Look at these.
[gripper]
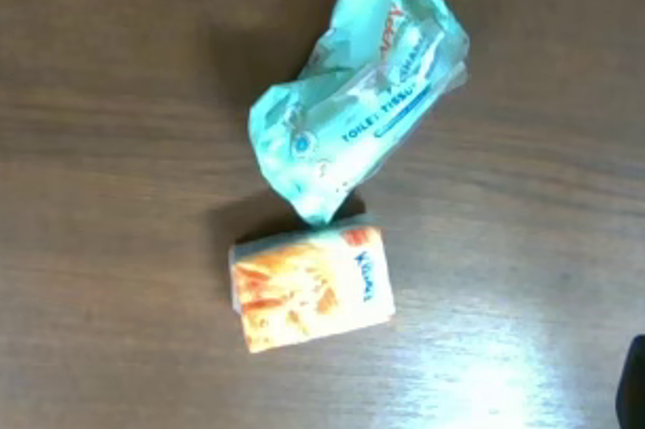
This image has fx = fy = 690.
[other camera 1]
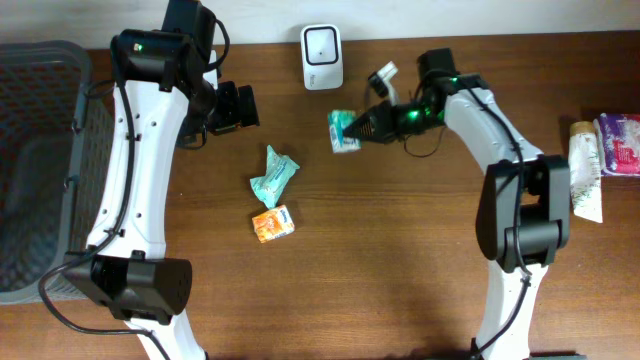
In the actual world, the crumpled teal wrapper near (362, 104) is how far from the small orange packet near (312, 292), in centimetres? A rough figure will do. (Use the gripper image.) 10cm.
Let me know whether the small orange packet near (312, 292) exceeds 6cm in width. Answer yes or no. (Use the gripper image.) Yes.
